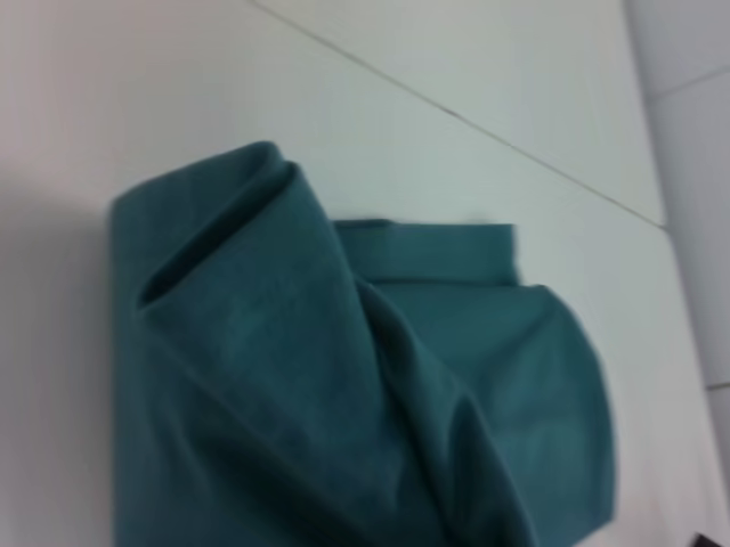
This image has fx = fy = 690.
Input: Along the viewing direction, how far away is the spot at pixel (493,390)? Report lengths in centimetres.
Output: It's about 42.8 centimetres away.
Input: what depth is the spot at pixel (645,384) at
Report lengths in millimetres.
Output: Depth: 680 millimetres.
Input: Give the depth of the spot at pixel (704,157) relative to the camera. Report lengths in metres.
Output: The camera is 0.875 metres from the spot at pixel (704,157).
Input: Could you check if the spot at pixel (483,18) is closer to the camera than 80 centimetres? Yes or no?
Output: Yes.
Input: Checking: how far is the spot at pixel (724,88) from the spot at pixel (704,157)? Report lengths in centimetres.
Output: ~8.9 centimetres
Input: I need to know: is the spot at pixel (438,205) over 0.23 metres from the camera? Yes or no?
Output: Yes.
